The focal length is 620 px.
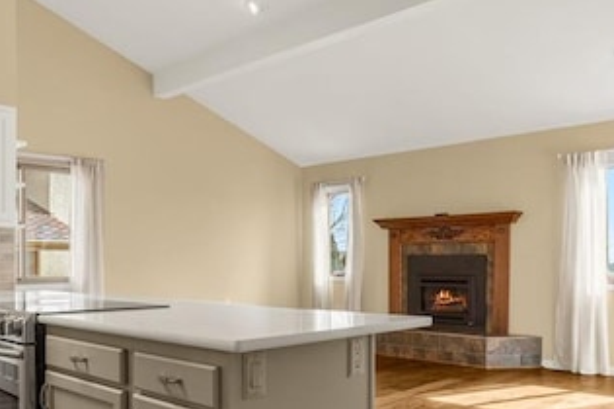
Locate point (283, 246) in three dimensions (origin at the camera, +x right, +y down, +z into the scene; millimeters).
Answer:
(-332, 599, 8505)

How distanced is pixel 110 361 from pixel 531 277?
18.3 ft

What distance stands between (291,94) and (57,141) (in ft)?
8.40

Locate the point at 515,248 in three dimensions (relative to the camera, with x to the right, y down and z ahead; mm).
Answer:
(2247, 493, 6731)

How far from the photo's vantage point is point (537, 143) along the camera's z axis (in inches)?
262

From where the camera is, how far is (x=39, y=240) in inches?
243

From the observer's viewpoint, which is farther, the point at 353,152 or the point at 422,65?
the point at 353,152

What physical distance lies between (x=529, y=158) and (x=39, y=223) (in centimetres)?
513

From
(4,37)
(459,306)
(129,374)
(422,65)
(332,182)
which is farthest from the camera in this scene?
(332,182)

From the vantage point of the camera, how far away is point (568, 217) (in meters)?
6.26

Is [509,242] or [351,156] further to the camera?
[351,156]

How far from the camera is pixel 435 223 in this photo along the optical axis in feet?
23.8

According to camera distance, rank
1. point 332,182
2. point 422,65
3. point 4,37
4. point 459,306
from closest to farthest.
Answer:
point 4,37
point 422,65
point 459,306
point 332,182

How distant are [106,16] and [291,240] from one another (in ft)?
12.5

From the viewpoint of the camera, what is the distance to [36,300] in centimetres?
293

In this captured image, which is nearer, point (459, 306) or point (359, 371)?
point (359, 371)

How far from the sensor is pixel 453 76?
6048mm

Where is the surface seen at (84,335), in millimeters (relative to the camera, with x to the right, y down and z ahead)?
(-770, 458, 2078)

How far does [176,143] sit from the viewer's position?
7.31 metres

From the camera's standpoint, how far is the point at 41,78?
6.20 metres

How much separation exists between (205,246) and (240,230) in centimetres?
60

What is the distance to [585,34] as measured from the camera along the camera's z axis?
5063 millimetres

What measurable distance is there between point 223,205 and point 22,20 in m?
2.99
